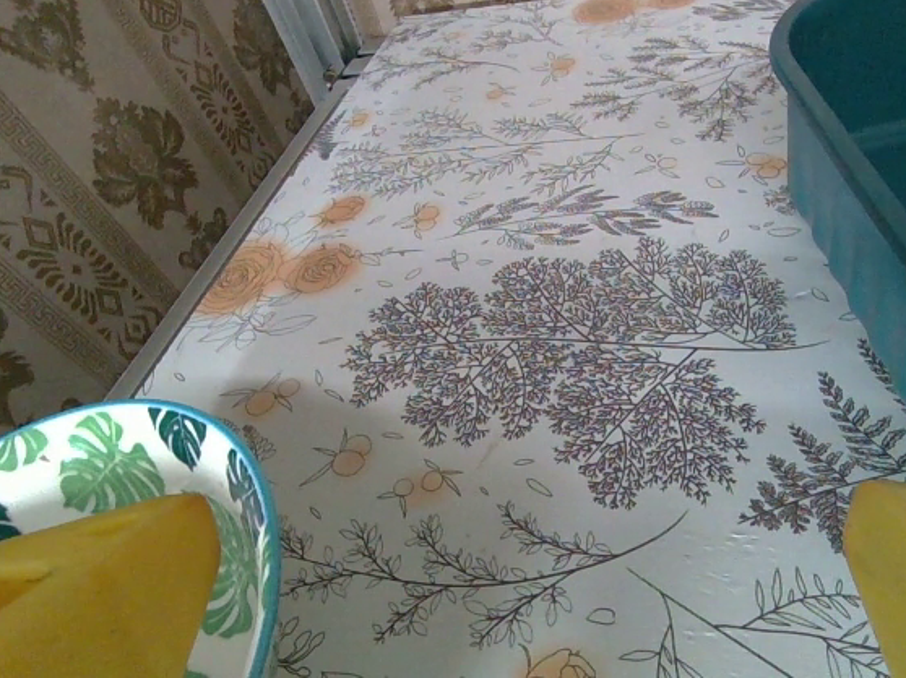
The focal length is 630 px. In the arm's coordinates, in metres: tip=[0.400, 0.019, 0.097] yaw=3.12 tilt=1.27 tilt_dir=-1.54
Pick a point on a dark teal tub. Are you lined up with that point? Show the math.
Dark teal tub: at (903, 62)
Going straight down, the gripper lands at: (593, 676)
Gap right in the image ~ 0.128 m
Gap up in the image ~ 0.165 m
Image right, in the arm's axes = (cos(yaw), sin(yaw)) = (cos(3.12), sin(3.12)) = (-1.000, 0.022)
Image up, in the arm's axes = (-sin(yaw), cos(yaw)) = (-0.022, -1.000)
Move = gap right * image right + gap up * image up = 0.128 * (-1.000, 0.022) + 0.165 * (-0.022, -1.000) = (-0.132, -0.162) m
Target = tip + move = (0.400, 0.019) + (-0.132, -0.162) = (0.268, -0.143) m
Length of the move = sqrt((-0.132)**2 + (-0.162)**2) = 0.209 m
Lined up (within 0.02 m)? 0.209 >= 0.02, so no
